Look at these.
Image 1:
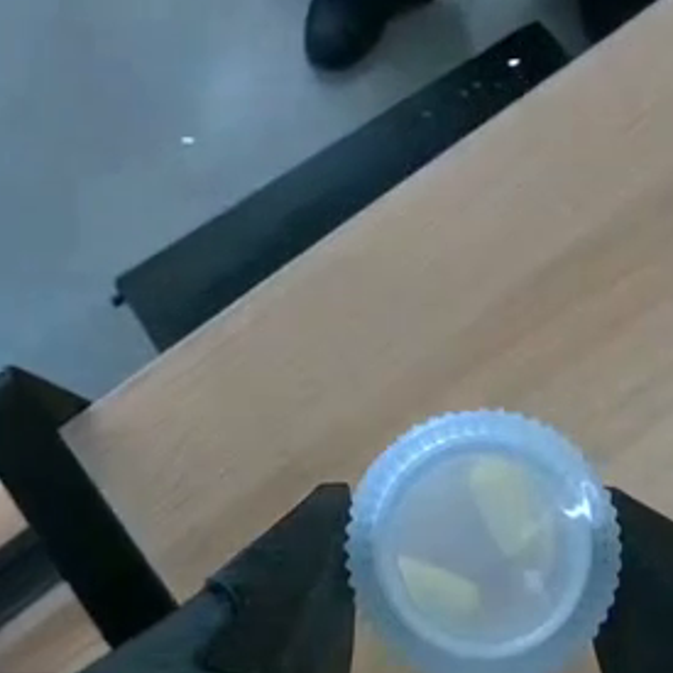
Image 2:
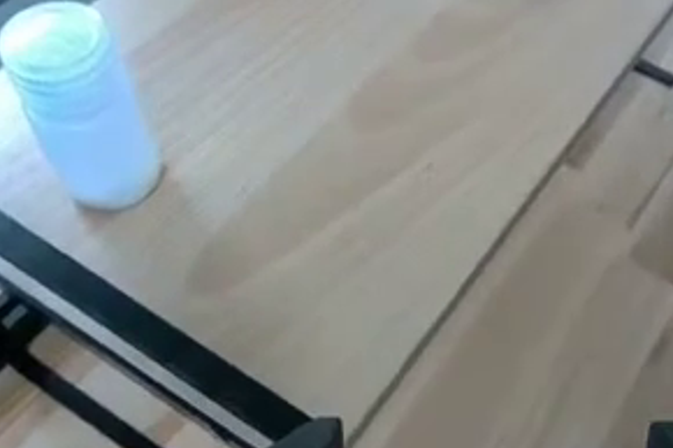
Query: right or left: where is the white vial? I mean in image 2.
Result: left
